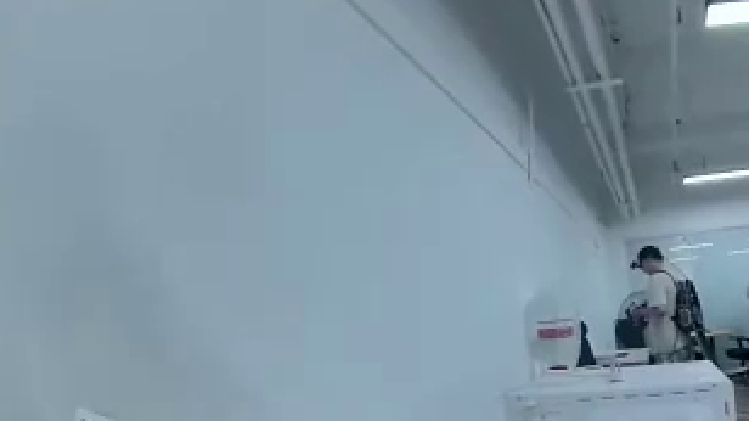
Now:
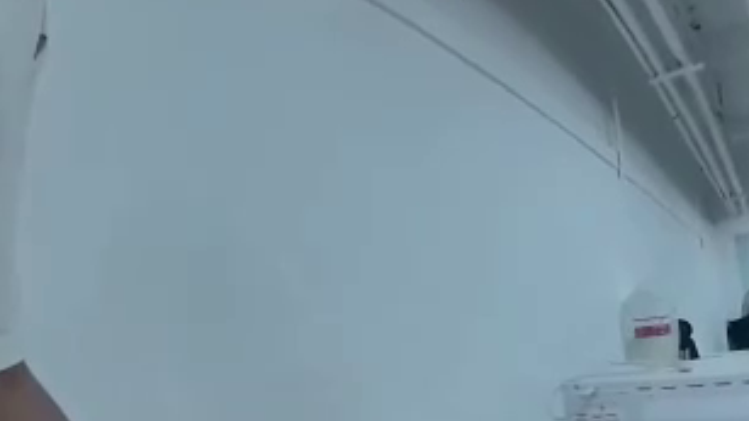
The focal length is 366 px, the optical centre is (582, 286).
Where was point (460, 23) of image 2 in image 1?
[398, 6]
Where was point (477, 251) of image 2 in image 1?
[397, 253]
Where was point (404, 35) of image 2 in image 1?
[343, 13]
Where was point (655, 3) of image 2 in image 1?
[588, 17]
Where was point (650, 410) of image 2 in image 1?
[592, 418]
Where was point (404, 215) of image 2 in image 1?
[328, 212]
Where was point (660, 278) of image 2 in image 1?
[559, 281]
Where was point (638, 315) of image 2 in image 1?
[542, 317]
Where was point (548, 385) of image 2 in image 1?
[460, 388]
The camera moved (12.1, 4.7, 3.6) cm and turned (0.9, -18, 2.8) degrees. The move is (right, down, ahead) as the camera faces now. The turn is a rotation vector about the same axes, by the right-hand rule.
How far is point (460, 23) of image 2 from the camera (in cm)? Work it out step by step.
Same point in image 1: (398, 6)
Lens distortion: too large to triangulate
Depth ≈ 123.9 cm
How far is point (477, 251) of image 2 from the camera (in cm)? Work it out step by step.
Same point in image 1: (397, 253)
Lens distortion: too large to triangulate
Depth ≈ 118.4 cm
